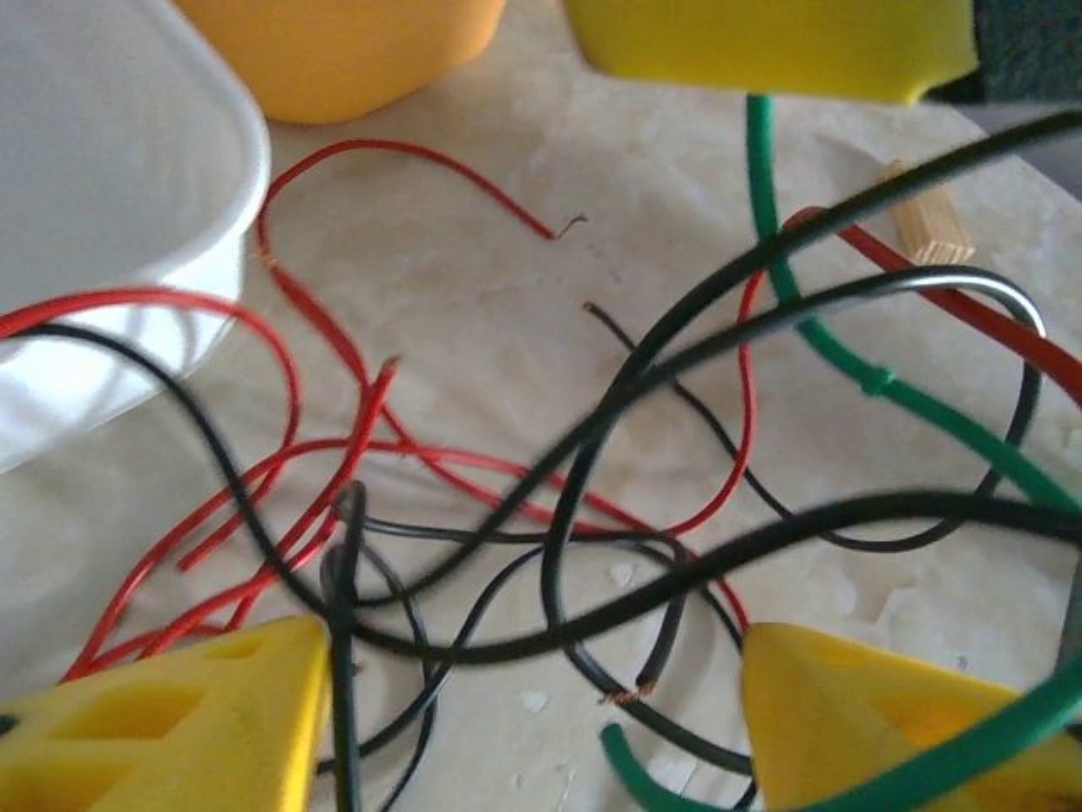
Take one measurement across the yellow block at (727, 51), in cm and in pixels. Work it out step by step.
Physical size ≈ 3.6 cm
Edge pixels: (584, 51), (976, 51)
Apparent size = 976 - 584 = 392 px
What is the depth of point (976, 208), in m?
0.378
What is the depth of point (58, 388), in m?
0.146
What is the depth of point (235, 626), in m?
0.168
